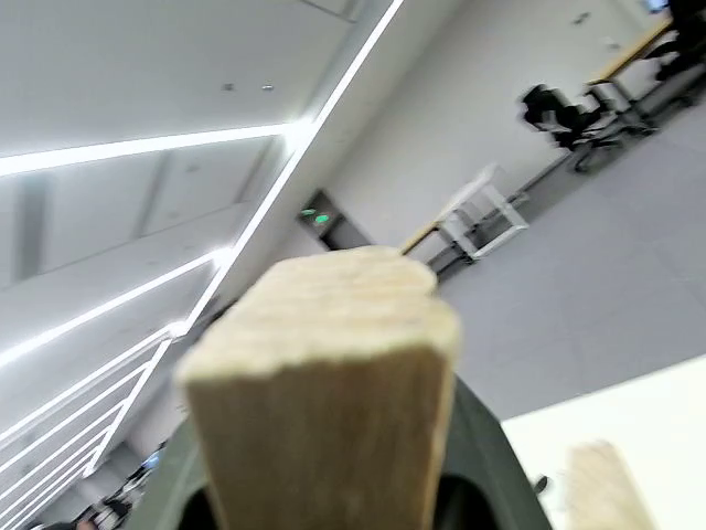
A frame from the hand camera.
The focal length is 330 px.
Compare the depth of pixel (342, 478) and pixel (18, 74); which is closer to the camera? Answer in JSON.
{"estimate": "pixel (342, 478)"}
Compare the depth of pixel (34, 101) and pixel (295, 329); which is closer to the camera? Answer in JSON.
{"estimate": "pixel (295, 329)"}
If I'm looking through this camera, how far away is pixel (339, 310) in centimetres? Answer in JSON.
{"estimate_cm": 6.6}
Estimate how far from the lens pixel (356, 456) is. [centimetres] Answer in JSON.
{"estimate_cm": 5.8}
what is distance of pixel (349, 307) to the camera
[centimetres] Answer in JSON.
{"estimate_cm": 6.6}
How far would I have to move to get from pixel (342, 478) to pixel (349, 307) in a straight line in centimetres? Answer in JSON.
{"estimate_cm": 3.0}
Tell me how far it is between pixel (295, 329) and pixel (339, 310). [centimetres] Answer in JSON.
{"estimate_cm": 0.9}
